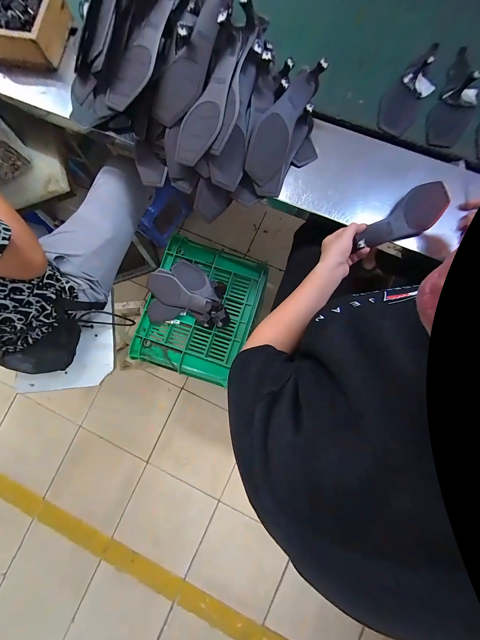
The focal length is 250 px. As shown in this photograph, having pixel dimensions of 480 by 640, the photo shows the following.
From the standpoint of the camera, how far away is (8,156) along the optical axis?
2.074 feet

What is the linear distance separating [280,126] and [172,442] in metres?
1.319

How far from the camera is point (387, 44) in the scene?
741 mm

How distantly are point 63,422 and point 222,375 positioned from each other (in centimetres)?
107.3

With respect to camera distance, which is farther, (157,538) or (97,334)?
(157,538)

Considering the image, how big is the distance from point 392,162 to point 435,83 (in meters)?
0.206

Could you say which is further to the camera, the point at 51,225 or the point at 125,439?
the point at 125,439

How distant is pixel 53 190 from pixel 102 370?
0.524 meters

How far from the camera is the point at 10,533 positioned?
4.731ft

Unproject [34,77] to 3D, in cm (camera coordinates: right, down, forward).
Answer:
(-50.4, -59.4, 60.0)

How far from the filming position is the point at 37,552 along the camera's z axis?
1277 mm

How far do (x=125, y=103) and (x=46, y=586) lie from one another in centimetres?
211.5

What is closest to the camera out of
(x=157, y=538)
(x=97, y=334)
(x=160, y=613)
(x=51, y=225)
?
(x=97, y=334)

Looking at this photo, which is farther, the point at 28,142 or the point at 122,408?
the point at 122,408

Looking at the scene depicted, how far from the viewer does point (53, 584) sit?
4.221 ft

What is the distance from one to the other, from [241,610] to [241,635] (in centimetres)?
8.3

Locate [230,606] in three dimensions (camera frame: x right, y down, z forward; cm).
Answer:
(-4.4, 129.4, 110.6)

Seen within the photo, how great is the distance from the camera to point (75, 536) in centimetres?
115.7

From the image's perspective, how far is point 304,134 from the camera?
50.7 cm

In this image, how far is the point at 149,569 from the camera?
1.157 metres

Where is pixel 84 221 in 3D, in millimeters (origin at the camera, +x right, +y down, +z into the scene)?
(-389, -247, 614)

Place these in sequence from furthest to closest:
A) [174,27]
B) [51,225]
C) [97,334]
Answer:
[51,225], [97,334], [174,27]

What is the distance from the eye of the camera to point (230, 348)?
2.305 feet
